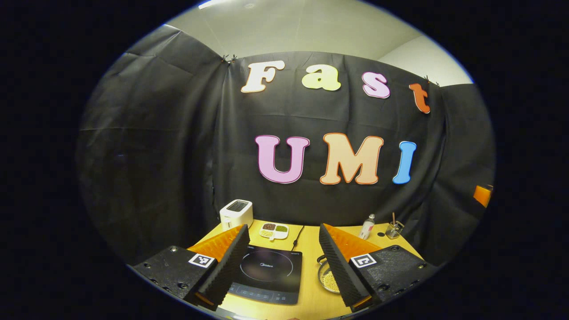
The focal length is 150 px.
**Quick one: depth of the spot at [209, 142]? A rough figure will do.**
It's 81cm away.

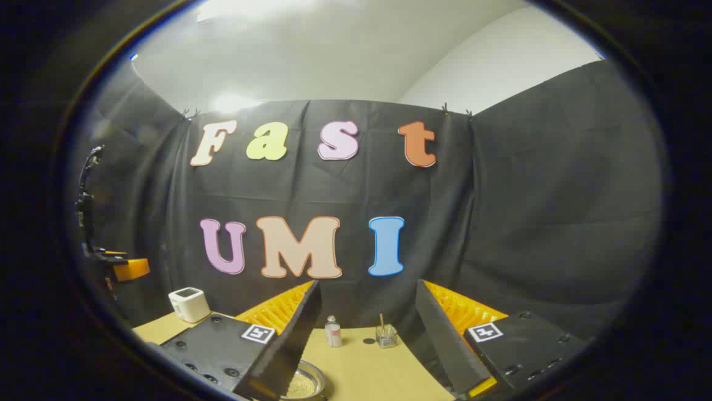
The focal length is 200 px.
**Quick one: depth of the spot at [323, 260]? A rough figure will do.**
It's 82cm away.

